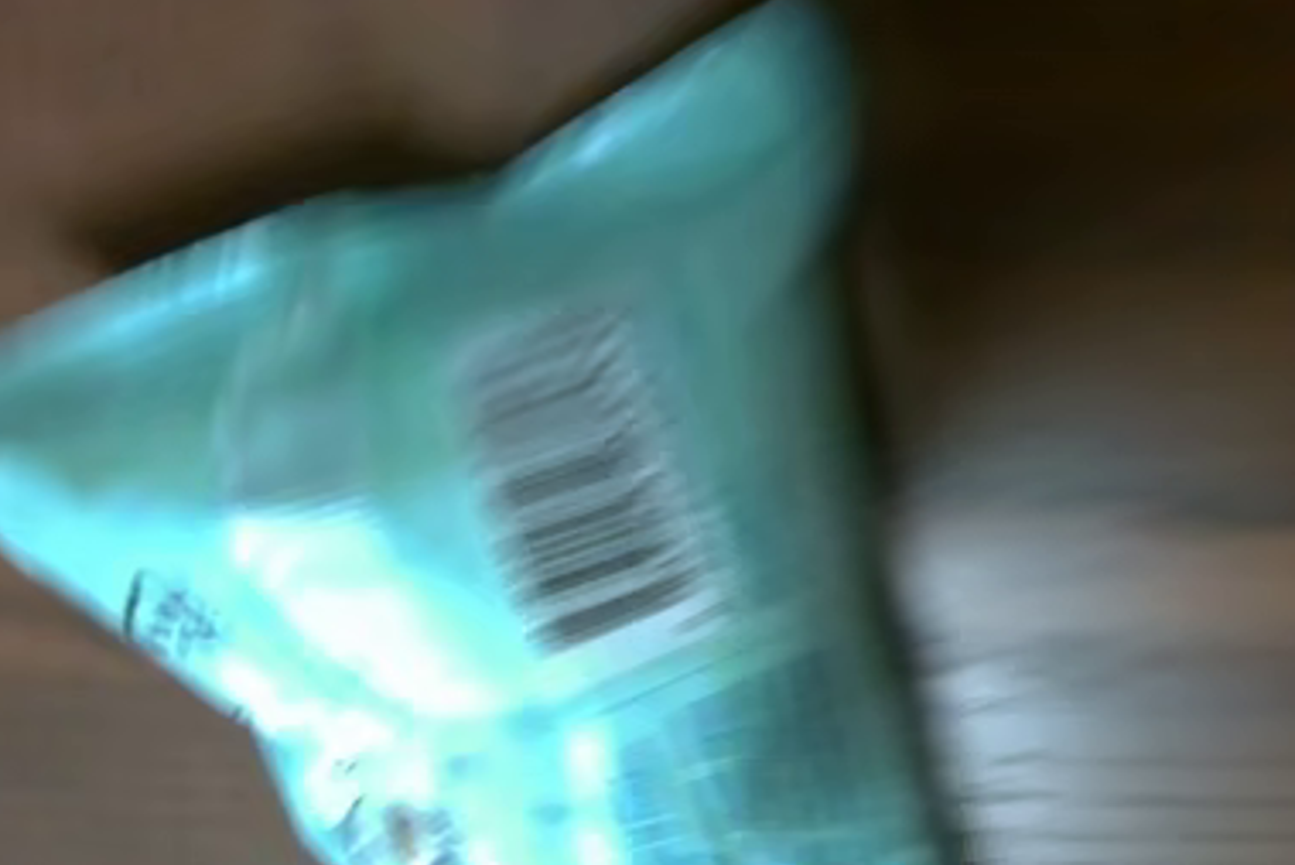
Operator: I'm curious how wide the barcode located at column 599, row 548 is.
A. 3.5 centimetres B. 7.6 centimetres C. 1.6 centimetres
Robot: C
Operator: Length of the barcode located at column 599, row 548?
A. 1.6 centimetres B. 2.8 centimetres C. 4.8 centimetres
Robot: B
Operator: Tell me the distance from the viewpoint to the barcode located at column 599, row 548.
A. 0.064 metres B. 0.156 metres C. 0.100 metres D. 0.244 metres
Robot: C
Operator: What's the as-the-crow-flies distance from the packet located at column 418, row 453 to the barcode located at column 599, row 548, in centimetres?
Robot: 1.8 centimetres.
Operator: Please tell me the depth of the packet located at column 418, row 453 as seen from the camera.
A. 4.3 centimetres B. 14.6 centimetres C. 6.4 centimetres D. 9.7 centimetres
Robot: D
